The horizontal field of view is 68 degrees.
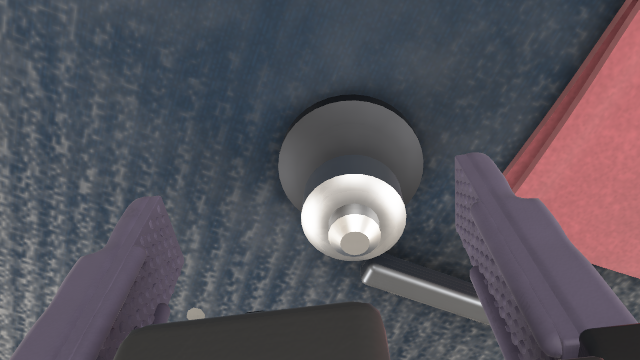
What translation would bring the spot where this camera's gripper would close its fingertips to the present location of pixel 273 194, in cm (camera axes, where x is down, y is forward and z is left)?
(-0.2, 10.9, 2.3)

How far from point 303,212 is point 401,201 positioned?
0.04 metres

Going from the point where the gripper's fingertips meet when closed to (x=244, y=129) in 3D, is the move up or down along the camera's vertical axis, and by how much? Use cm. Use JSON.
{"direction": "up", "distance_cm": 3.7}

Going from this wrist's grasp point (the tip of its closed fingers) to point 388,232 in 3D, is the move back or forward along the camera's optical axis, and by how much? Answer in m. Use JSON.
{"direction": "forward", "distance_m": 0.046}

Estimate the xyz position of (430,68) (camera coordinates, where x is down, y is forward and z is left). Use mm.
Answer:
(-54, 229, -54)

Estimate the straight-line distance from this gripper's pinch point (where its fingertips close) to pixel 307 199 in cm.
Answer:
4.4

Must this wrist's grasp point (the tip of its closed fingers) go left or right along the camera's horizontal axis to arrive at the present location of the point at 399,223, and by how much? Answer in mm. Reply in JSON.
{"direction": "right", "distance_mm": 37}

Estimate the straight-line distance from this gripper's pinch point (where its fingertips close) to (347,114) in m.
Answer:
0.08

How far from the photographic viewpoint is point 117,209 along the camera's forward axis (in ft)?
0.90

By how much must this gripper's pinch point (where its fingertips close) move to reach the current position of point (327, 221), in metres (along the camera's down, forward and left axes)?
(0.008, 0.044, -0.006)

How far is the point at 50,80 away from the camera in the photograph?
0.24m

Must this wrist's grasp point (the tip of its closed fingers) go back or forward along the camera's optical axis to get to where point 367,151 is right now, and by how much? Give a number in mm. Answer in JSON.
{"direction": "forward", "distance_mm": 78}

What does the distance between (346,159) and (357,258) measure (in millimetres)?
45

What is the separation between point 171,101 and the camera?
0.24m

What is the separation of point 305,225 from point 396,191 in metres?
0.04

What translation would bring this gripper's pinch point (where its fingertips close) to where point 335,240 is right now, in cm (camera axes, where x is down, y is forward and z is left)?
(1.5, 3.6, -0.9)

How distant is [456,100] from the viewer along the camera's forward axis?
23.7 centimetres

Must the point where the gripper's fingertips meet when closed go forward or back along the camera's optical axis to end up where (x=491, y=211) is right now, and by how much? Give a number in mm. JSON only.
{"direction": "back", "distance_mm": 39}

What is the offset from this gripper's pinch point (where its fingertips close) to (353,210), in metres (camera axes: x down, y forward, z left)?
(0.002, 0.035, -0.017)

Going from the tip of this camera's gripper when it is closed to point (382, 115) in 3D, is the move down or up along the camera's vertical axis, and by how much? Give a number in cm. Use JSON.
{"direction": "up", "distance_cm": 4.2}
